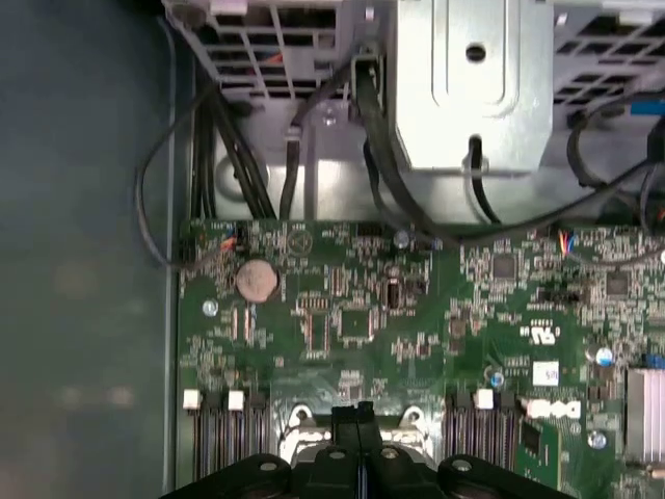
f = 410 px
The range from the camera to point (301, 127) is 0.218 m.
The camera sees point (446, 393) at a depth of 0.205 m.
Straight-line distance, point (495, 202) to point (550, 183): 0.032 m.
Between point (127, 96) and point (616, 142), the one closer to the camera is point (127, 96).
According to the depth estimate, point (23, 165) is 0.099 m from the camera.
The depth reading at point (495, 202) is 0.219 m.
